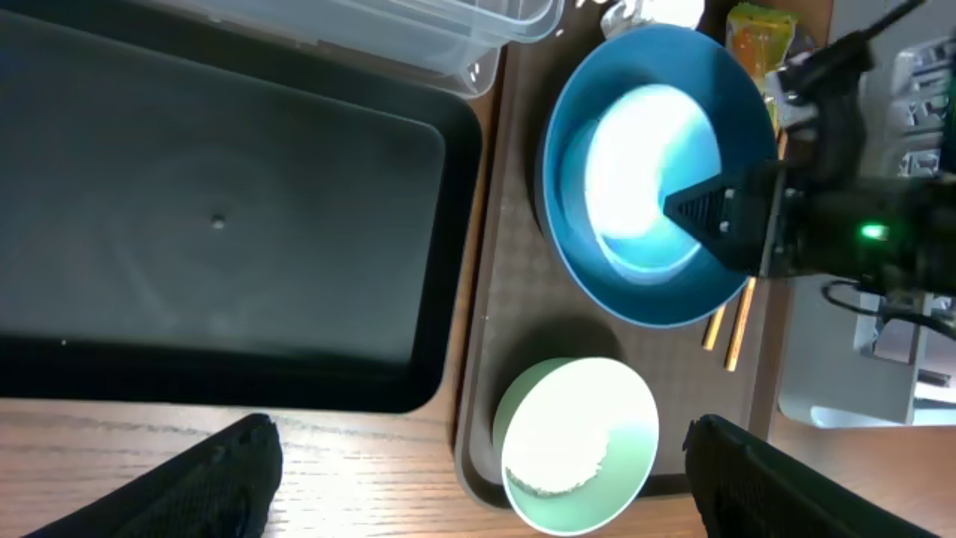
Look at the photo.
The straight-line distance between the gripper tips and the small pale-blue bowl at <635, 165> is 12.0 inches.
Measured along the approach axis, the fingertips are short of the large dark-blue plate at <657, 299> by 9.5 inches.
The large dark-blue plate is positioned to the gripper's right.
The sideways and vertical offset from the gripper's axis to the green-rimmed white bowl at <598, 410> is 3.3 inches right and 6.9 inches down.
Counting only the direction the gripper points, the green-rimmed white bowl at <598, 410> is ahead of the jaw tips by 7.9 inches.
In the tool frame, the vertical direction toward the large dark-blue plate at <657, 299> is down.
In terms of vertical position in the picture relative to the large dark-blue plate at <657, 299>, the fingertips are further down.
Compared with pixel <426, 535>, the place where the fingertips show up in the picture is higher.
